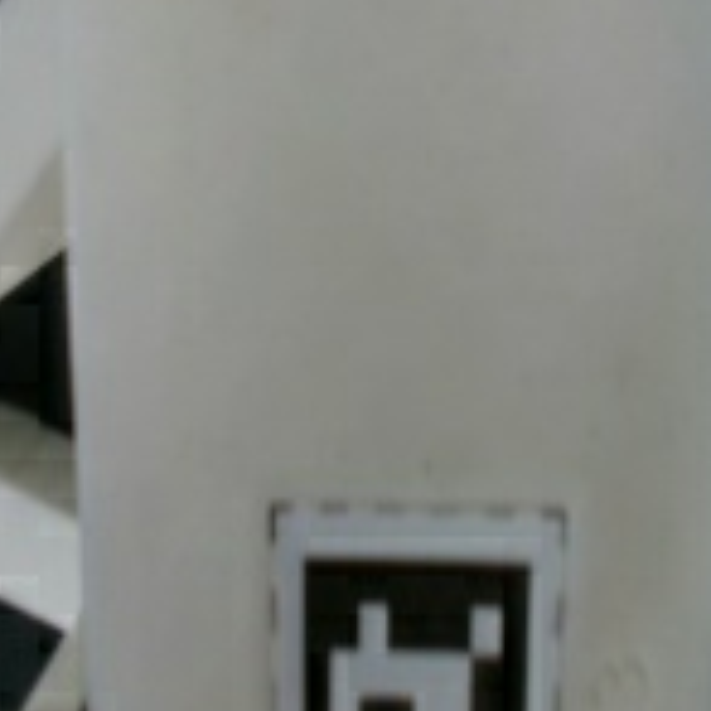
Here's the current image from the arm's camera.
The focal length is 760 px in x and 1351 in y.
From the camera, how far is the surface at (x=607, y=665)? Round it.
roughly 8 centimetres

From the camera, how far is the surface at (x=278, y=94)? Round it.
roughly 7 centimetres

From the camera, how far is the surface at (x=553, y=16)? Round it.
roughly 7 centimetres

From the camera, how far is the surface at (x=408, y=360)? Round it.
roughly 7 centimetres

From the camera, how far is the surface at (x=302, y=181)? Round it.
roughly 7 centimetres

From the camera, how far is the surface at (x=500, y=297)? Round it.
roughly 7 centimetres

